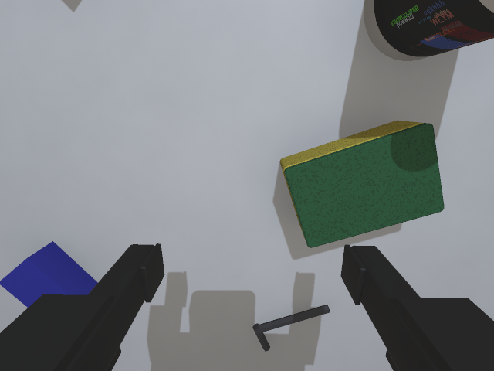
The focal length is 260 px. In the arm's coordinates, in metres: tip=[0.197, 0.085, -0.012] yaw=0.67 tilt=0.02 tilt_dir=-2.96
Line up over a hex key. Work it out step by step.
Hex key: at (286, 321)
Where the gripper would land: (253, 203)
Error right in the image ≈ 0.030 m
Error up in the image ≈ -0.110 m
Image right, in the arm's axes = (cos(yaw), sin(yaw)) = (cos(0.67), sin(0.67)) = (0.784, 0.621)
Image up, in the arm's axes = (-sin(yaw), cos(yaw)) = (-0.621, 0.784)
Move = error right × image right + error up × image up = 0.030 × (0.784, 0.621) + (-0.110) × (-0.621, 0.784) = (0.092, -0.068) m
New position = tip + move = (0.197, 0.085) + (0.092, -0.068) = (0.289, 0.017) m
Length of the move = √(0.092² + (-0.068)²) = 0.114 m
Lined up already (within 0.02 m)? 0.114 ≥ 0.02, so no
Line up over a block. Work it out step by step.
Block: at (47, 276)
Where the gripper would land: (253, 203)
Error right in the image ≈ -0.159 m
Error up in the image ≈ -0.051 m
Image right, in the arm's axes = (cos(yaw), sin(yaw)) = (cos(0.67), sin(0.67)) = (0.784, 0.621)
Image up, in the arm's axes = (-sin(yaw), cos(yaw)) = (-0.621, 0.784)
Move = error right × image right + error up × image up = -0.159 × (0.784, 0.621) + (-0.051) × (-0.621, 0.784) = (-0.093, -0.139) m
New position = tip + move = (0.197, 0.085) + (-0.093, -0.139) = (0.104, -0.054) m
Length of the move = √((-0.093)² + (-0.139)²) = 0.167 m
Lined up already (within 0.02 m)? 0.167 ≥ 0.02, so no
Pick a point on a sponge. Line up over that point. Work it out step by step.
Sponge: at (365, 182)
Where the gripper would land: (253, 203)
Error right in the image ≈ 0.069 m
Error up in the image ≈ 0.029 m
Image right, in the arm's axes = (cos(yaw), sin(yaw)) = (cos(0.67), sin(0.67)) = (0.784, 0.621)
Image up, in the arm's axes = (-sin(yaw), cos(yaw)) = (-0.621, 0.784)
Move = error right × image right + error up × image up = 0.069 × (0.784, 0.621) + 0.029 × (-0.621, 0.784) = (0.036, 0.066) m
New position = tip + move = (0.197, 0.085) + (0.036, 0.066) = (0.233, 0.151) m
Length of the move = √(0.036² + 0.066²) = 0.075 m
Lined up already (within 0.02 m)? 0.075 ≥ 0.02, so no
